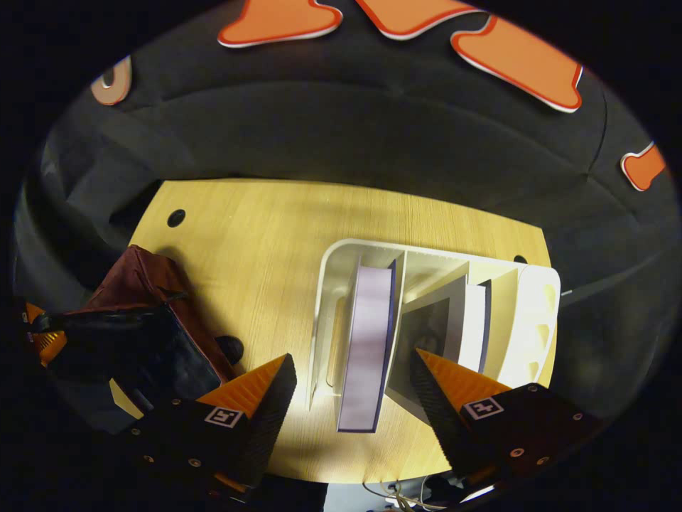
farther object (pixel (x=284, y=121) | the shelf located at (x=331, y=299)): shelf located at (x=331, y=299)
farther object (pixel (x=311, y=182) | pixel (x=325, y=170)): pixel (x=311, y=182)
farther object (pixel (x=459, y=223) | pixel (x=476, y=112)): pixel (x=459, y=223)
